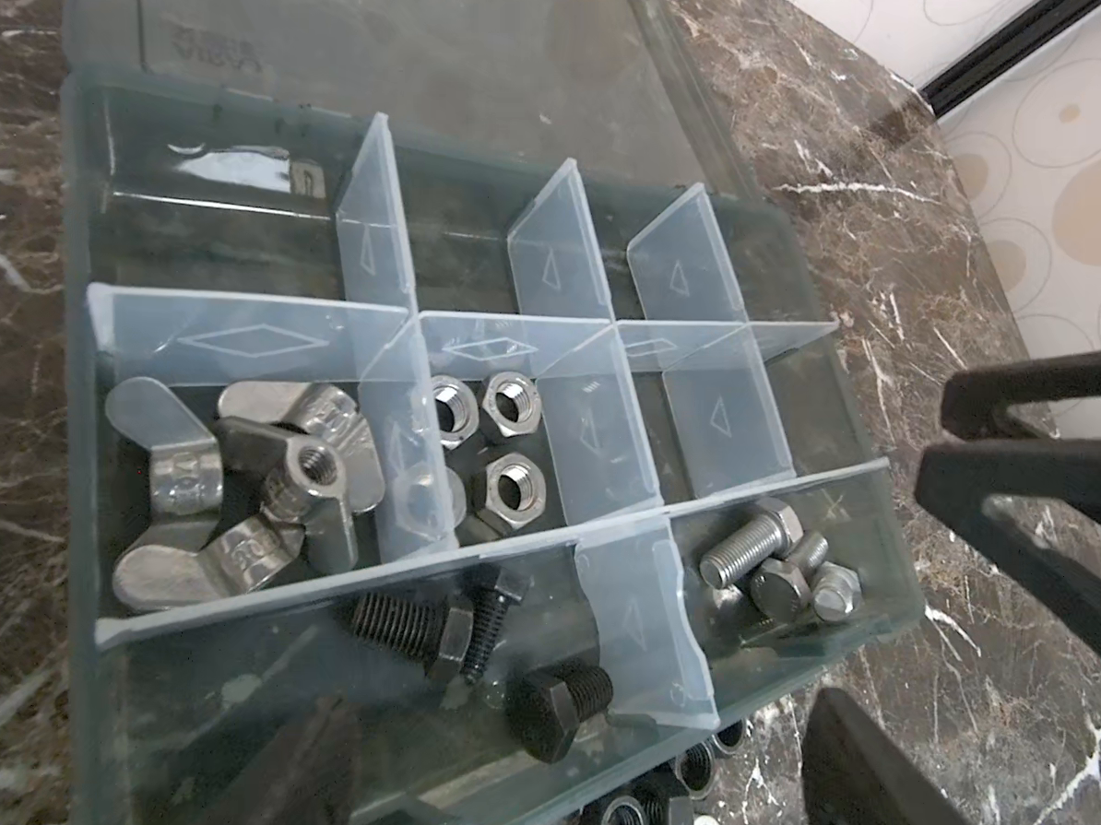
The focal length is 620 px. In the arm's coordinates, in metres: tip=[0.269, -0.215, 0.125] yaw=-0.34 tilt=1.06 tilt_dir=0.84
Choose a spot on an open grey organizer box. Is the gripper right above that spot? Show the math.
Open grey organizer box: at (87, 688)
Where the gripper would land: (347, 729)
Offset right in the picture ≈ -0.063 m
Offset up in the picture ≈ 0.008 m
Picture right, in the arm's axes = (cos(yaw), sin(yaw)) = (cos(-0.34), sin(-0.34)) = (0.943, -0.333)
Picture up, in the arm's axes = (-sin(yaw), cos(yaw)) = (0.333, 0.943)
Move = offset right · picture right + offset up · picture up = -0.063 · (0.943, -0.333) + 0.008 · (0.333, 0.943) = (-0.057, 0.029) m
New position = tip + move = (0.269, -0.215) + (-0.057, 0.029) = (0.212, -0.186) m
Length of the move = √((-0.057)² + 0.029²) = 0.064 m
Lined up (within 0.02 m)? 0.064 ≥ 0.02, so no
